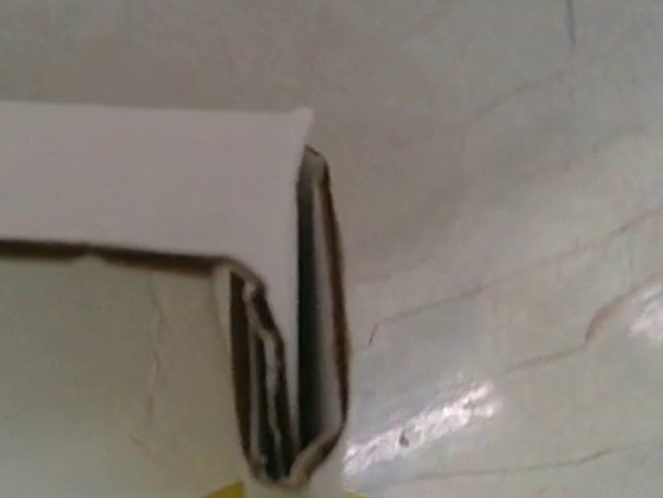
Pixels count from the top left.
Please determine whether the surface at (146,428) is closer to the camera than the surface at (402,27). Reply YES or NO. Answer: NO
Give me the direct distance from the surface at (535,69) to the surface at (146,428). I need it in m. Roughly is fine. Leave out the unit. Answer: 0.09
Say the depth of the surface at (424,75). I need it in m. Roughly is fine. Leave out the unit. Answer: 0.12
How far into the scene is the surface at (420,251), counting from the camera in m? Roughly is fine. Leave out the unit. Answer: 0.13
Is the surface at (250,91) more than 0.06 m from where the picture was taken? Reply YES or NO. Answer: YES
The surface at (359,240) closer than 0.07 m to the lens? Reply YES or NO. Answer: NO
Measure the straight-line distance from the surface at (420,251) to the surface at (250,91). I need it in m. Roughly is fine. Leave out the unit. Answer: 0.04
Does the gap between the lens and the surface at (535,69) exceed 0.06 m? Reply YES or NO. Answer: YES
